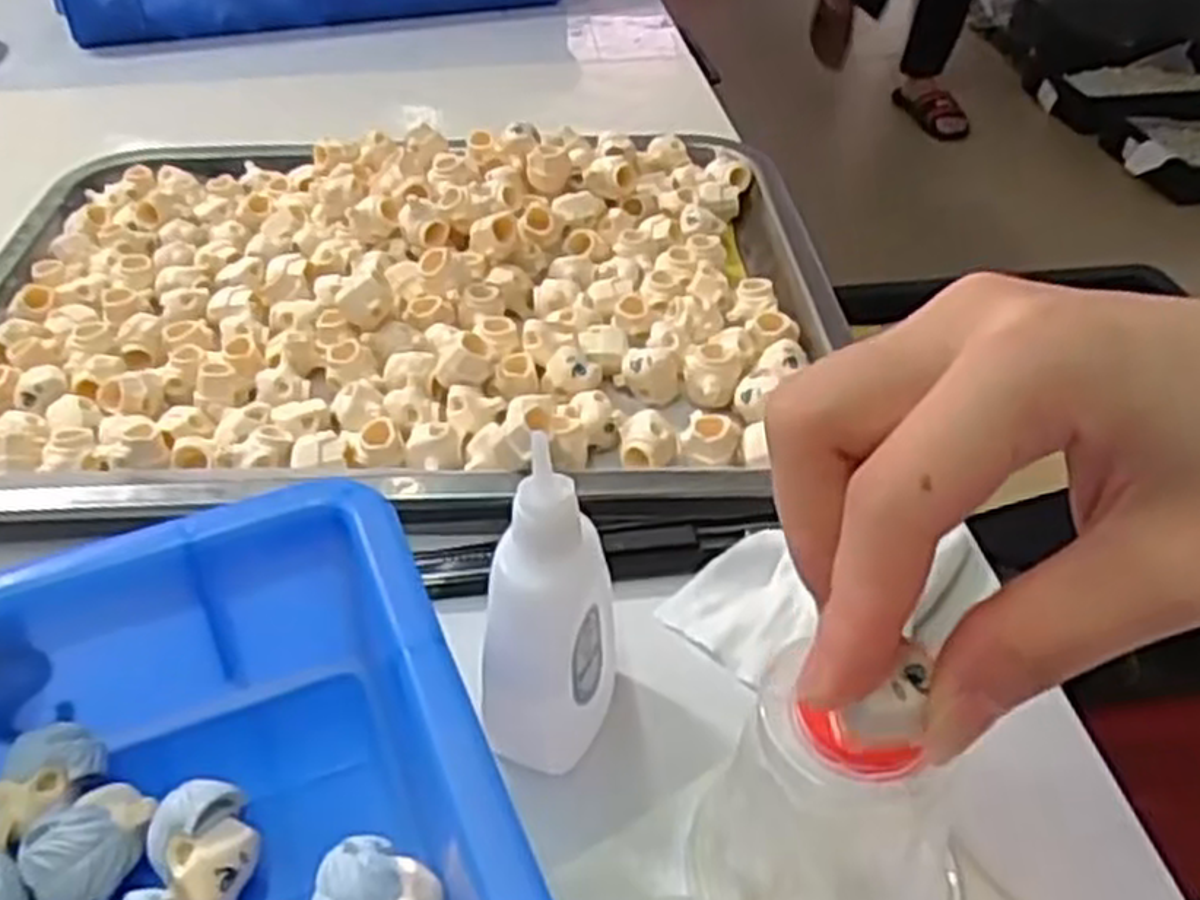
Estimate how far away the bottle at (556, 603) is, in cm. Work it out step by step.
Edge pixels: (544, 433), (544, 775)
Actual span: about 8.4 cm
Span in the image = 775 - 433 = 342 px
Focal length: about 1060 px
Distance from the camera = focal length * actual span / span in the image = 1060 * 8.4 / 342 = 26.0 cm
